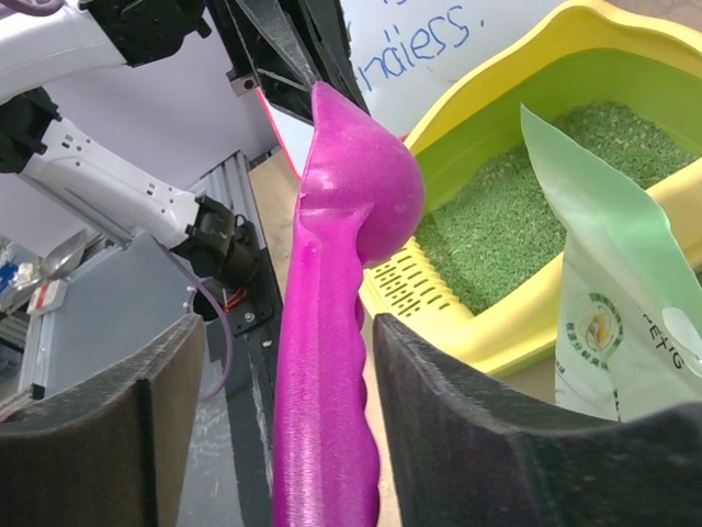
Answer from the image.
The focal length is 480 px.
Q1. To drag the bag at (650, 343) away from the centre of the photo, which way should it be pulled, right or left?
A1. Right

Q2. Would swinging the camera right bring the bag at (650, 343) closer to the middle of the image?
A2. Yes

